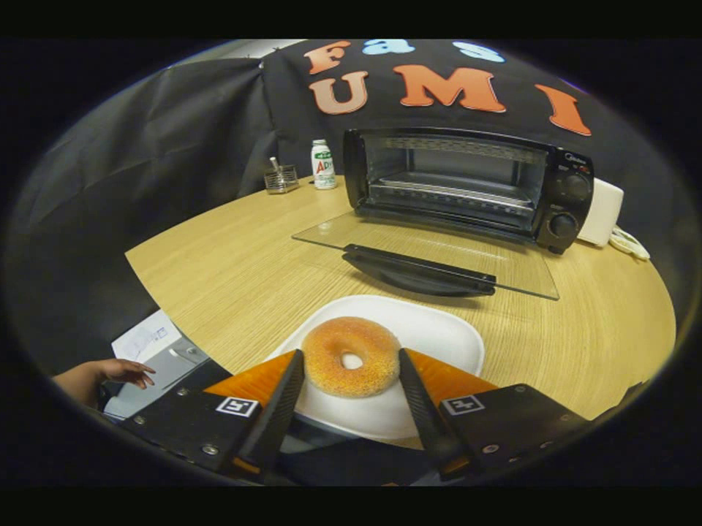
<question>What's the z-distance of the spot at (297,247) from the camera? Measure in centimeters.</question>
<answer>38.2</answer>
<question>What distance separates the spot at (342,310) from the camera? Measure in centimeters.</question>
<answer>22.7</answer>
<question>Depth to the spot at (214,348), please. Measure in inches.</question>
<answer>8.0</answer>
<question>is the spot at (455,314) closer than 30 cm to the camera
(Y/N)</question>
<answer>Y.</answer>
